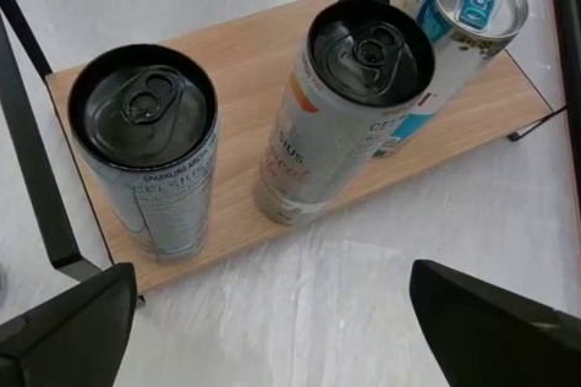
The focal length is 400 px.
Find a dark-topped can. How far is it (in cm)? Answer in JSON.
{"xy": [361, 77], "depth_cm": 16.2}
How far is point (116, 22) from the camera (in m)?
0.399
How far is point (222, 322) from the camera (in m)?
0.315
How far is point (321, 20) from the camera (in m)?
0.168
